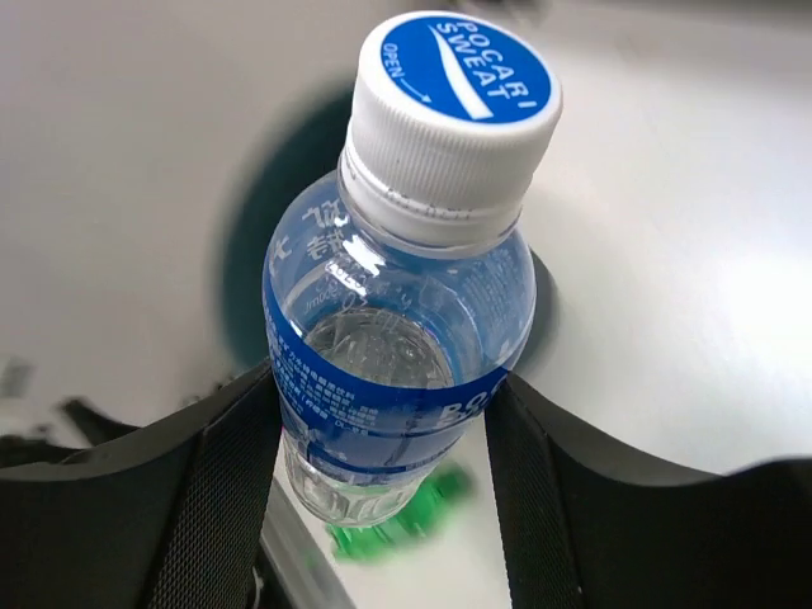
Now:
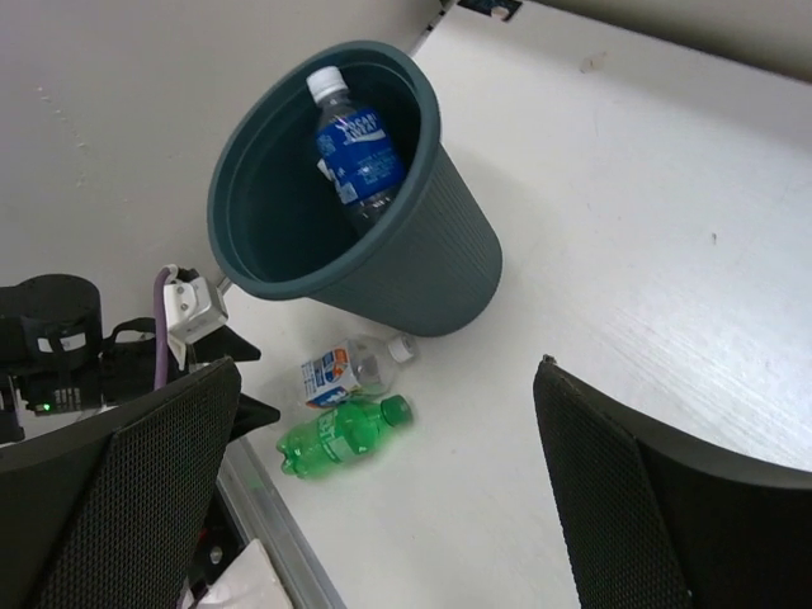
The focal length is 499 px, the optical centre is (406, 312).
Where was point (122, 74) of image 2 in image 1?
[109, 143]
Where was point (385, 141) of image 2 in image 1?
hidden
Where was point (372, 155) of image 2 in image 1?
hidden
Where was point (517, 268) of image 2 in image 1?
[568, 295]
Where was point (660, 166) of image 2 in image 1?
[733, 151]
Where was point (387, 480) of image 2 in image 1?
[449, 556]
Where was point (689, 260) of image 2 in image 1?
[791, 266]
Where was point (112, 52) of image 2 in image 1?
[95, 123]
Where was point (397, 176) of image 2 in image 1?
hidden
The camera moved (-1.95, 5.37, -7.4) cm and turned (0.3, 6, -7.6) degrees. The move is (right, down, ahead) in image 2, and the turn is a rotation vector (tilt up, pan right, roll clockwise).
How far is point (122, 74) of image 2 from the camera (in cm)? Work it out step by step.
Same point in image 1: (109, 143)
Lens distortion: small
With the camera's turn undone = (109, 143) rotated by (-0.3, -6, 7.6) degrees = (62, 90)
Parallax in x = 62 - 122 = -60 px
Pixels from centre = 62 - 406 = -344 px
Depth = (focal length * move right - pixels from centre * move ahead) / parallax = (499 * (-1.95) - (-344) * (-7.4)) / (-60) = (-973.05 - 2545.6) / (-60) = -3518.65 / (-60) = 58.6 cm
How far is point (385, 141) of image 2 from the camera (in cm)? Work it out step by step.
Same point in image 1: hidden, so can't triangulate
Estimated depth ≈ 43.6 cm
